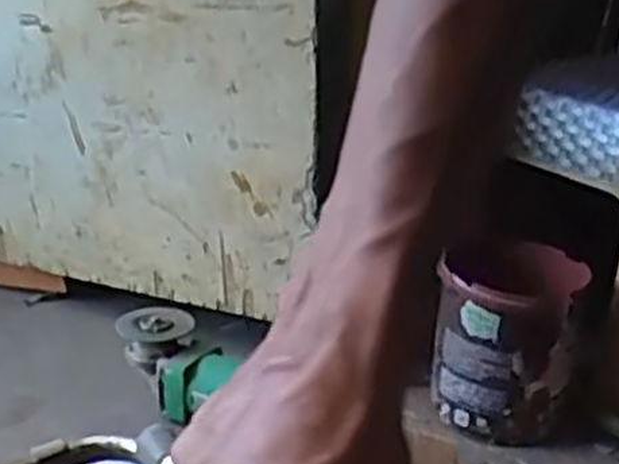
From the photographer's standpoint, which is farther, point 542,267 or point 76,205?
point 76,205

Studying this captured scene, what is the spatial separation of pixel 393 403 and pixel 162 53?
0.650 m

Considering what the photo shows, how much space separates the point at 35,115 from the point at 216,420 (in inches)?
28.98

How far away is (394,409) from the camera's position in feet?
1.031

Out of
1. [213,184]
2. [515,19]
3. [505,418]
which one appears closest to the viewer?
[515,19]

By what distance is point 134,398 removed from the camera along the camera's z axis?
90.5 cm

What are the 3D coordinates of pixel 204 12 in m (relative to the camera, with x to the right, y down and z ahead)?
(-0.098, -0.205, 0.866)

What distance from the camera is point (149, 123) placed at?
932 millimetres

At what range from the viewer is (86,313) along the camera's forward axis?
105.7 cm

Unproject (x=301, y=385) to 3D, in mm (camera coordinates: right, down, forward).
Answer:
(-3, 53, 314)

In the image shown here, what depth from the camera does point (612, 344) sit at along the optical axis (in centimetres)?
87.3

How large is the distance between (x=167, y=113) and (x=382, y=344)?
649 millimetres

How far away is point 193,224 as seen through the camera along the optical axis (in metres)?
0.954

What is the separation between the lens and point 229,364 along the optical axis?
850 mm

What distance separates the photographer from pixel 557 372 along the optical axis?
2.757ft

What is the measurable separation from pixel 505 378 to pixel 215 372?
265 mm

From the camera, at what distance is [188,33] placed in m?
0.879

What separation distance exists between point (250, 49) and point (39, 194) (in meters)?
0.336

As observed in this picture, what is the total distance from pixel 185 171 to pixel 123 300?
0.617 feet

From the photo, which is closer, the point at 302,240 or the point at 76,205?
the point at 302,240

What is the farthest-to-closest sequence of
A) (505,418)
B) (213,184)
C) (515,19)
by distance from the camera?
(213,184), (505,418), (515,19)

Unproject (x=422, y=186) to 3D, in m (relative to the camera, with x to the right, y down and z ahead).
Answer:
(0.040, -0.016, 0.323)
